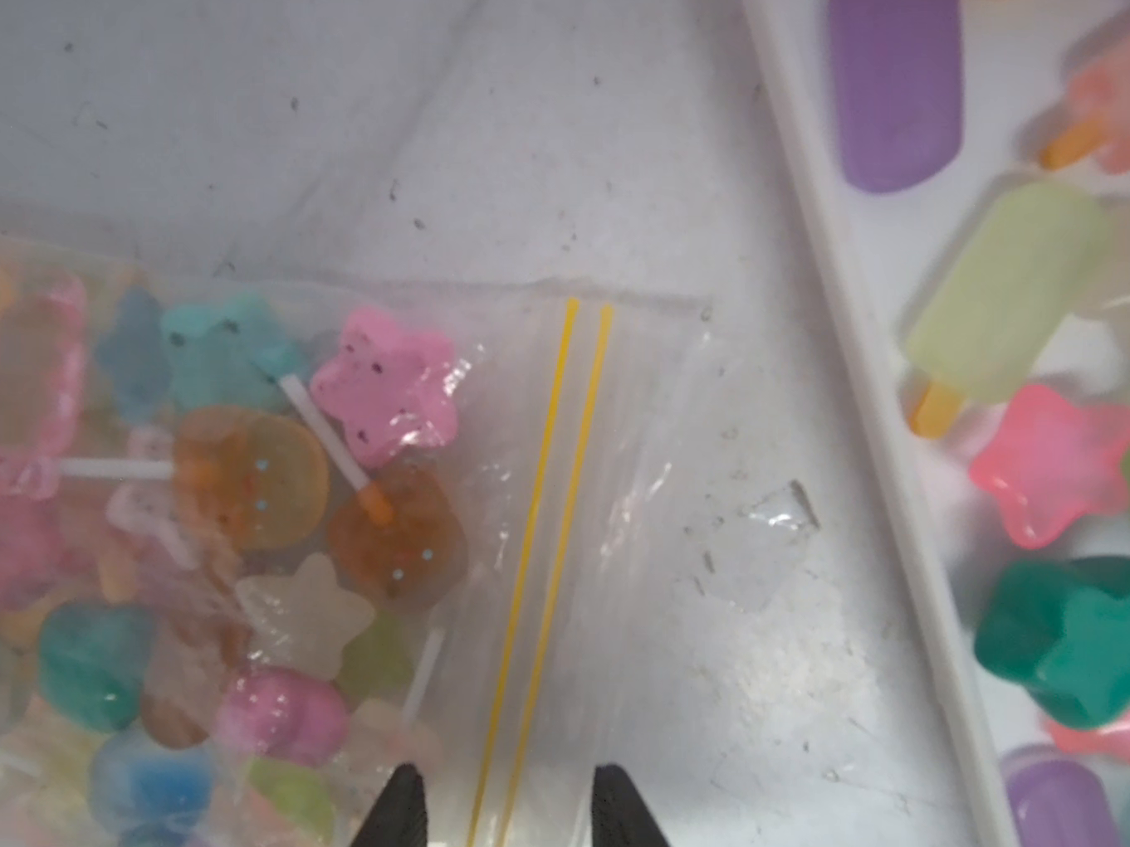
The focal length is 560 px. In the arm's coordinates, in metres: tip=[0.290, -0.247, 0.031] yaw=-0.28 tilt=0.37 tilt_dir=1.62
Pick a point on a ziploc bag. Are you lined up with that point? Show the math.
Ziploc bag: pixel (354, 523)
Going straight down, the gripper lands at: (525, 755)
Offset right in the image ≈ -0.026 m
Offset up in the image ≈ 0.043 m
Image right, in the arm's axes = (cos(yaw), sin(yaw)) = (cos(-0.28), sin(-0.28)) = (0.961, -0.276)
Image up, in the arm's axes = (-sin(yaw), cos(yaw)) = (0.276, 0.961)
Move = offset right × image right + offset up × image up = -0.026 × (0.961, -0.276) + 0.043 × (0.276, 0.961) = (-0.013, 0.048) m
Goal = tip + move = (0.290, -0.247) + (-0.013, 0.048) = (0.277, -0.199) m
Distance to move = √((-0.013)² + 0.048²) = 0.050 m
Lined up (within 0.02 m)? 0.050 ≥ 0.02, so no
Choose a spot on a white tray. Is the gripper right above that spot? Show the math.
White tray: pixel (886, 240)
Going straight down, the gripper lands at: (525, 755)
Offset right in the image ≈ 0.055 m
Offset up in the image ≈ 0.083 m
Image right, in the arm's axes = (cos(yaw), sin(yaw)) = (cos(-0.28), sin(-0.28)) = (0.961, -0.276)
Image up, in the arm's axes = (-sin(yaw), cos(yaw)) = (0.276, 0.961)
Move = offset right × image right + offset up × image up = 0.055 × (0.961, -0.276) + 0.083 × (0.276, 0.961) = (0.076, 0.065) m
Goal = tip + move = (0.290, -0.247) + (0.076, 0.065) = (0.366, -0.182) m
Distance to move = √(0.076² + 0.065²) = 0.100 m
Lined up (within 0.02 m)? 0.100 ≥ 0.02, so no
